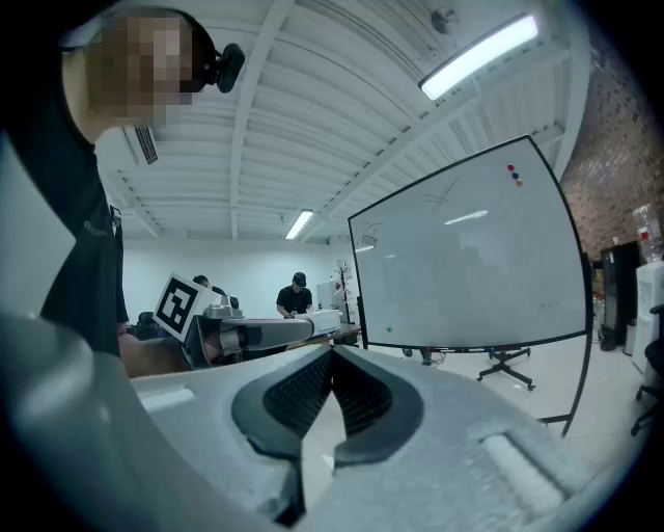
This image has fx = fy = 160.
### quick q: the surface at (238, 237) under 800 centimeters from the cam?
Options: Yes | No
Yes

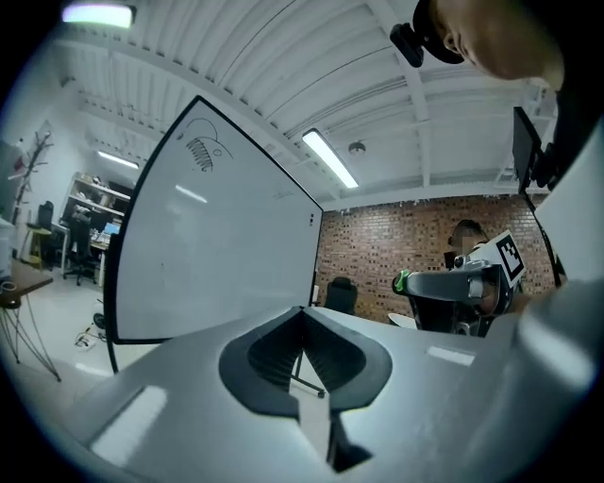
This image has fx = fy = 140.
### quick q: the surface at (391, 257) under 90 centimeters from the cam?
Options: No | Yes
No

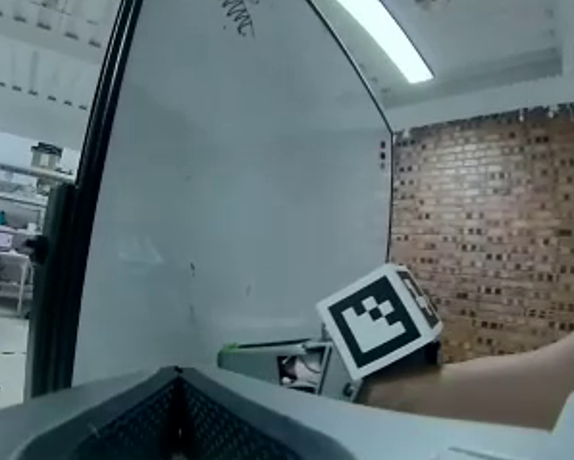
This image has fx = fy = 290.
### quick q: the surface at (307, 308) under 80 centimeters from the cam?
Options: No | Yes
Yes

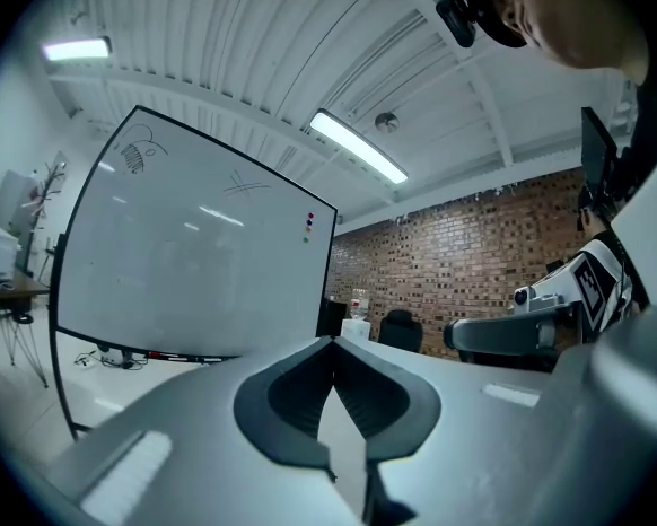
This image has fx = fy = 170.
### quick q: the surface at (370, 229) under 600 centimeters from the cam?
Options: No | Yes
Yes

